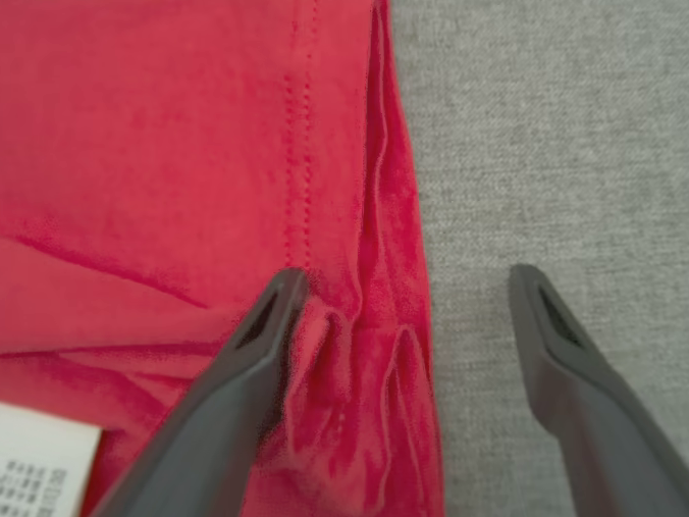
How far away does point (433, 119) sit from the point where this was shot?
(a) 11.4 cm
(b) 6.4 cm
a

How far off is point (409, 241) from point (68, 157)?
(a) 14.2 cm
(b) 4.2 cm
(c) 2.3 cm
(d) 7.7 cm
d

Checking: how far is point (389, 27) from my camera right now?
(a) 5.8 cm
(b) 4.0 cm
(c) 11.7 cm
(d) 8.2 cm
c

